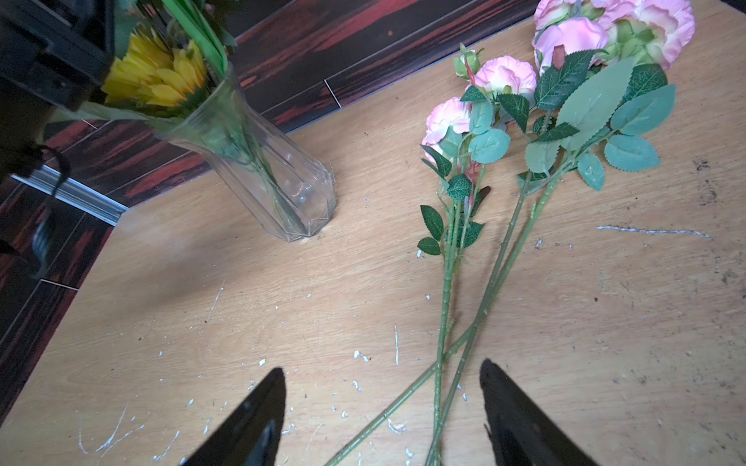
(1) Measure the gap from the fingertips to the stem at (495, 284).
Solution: 17.2 centimeters
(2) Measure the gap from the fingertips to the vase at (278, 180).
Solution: 26.0 centimeters
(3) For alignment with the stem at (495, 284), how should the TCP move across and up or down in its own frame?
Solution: right by 10.3 centimeters / down by 5.5 centimeters
